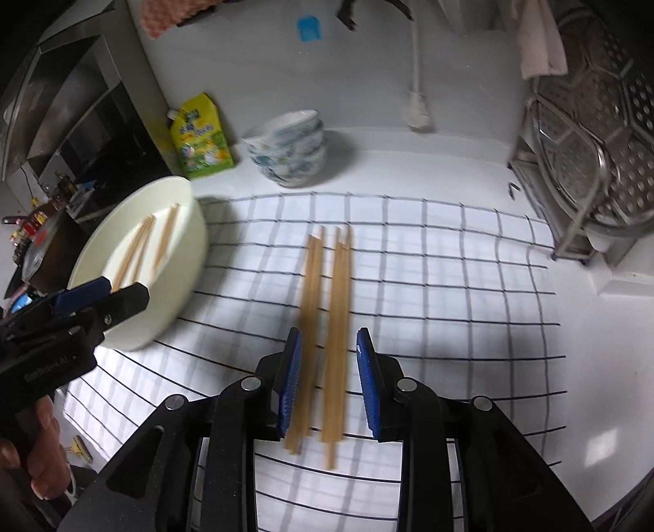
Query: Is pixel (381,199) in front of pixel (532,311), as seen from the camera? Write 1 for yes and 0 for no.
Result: 0
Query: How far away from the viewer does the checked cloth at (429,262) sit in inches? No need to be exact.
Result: 10 inches
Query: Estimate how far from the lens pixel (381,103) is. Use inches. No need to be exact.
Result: 13 inches
